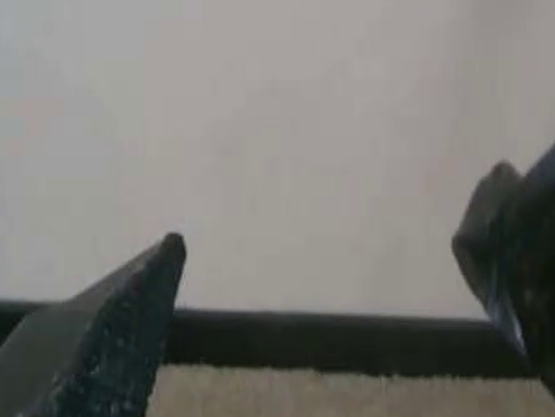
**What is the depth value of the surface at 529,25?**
The estimated depth of the surface at 529,25 from the camera is 50.0 cm.

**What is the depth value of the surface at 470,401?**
The estimated depth of the surface at 470,401 from the camera is 60.8 cm.

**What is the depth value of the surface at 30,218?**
The estimated depth of the surface at 30,218 from the camera is 65.6 cm.

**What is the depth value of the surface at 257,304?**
The estimated depth of the surface at 257,304 from the camera is 64.7 cm.

